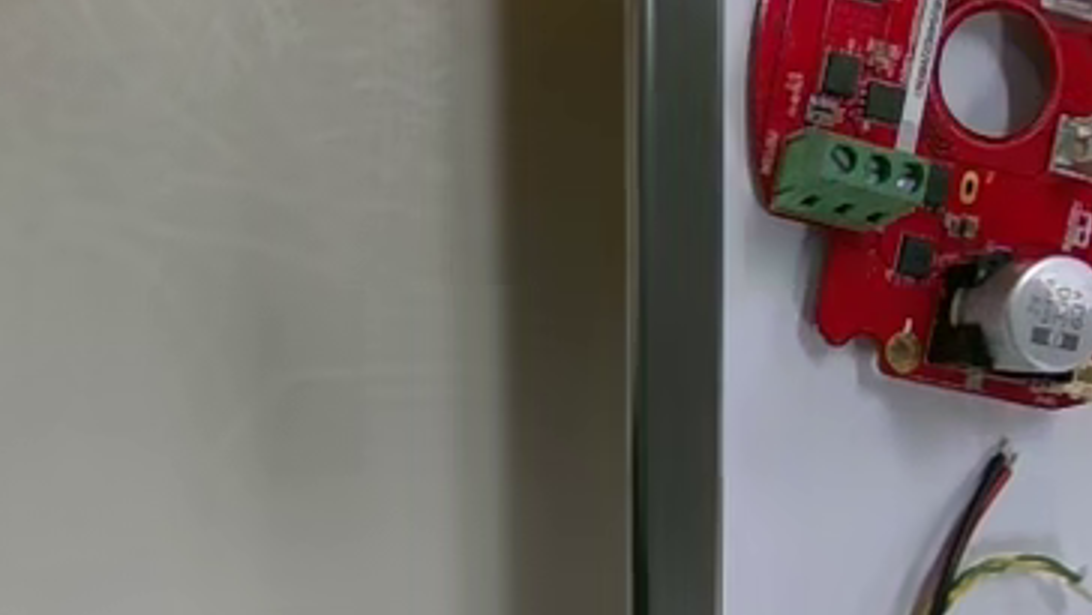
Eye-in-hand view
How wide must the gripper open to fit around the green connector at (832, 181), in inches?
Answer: 0.5 in.
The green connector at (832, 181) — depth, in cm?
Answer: 16.1 cm.
